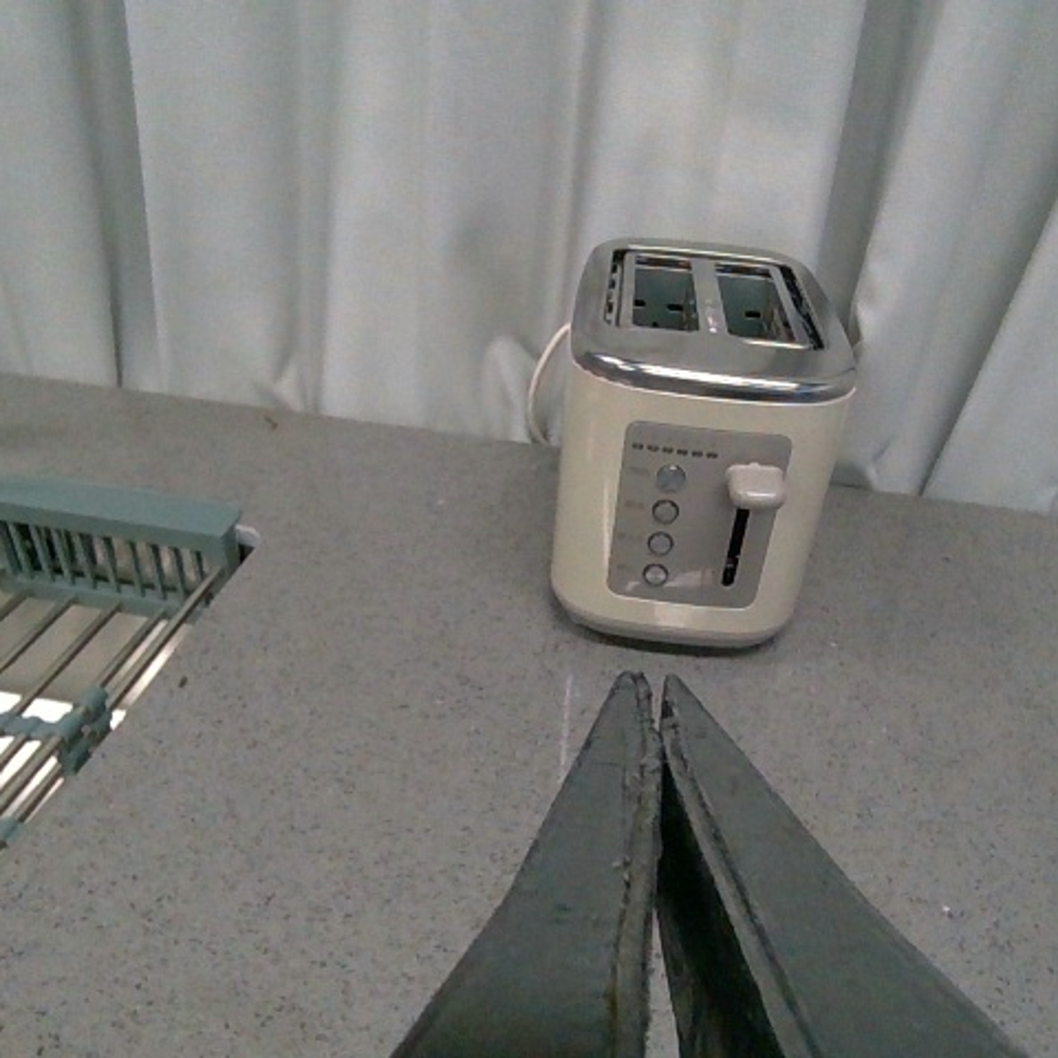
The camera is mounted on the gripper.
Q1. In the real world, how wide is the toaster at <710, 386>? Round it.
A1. 6 in

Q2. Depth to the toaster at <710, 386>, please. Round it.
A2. 17 in

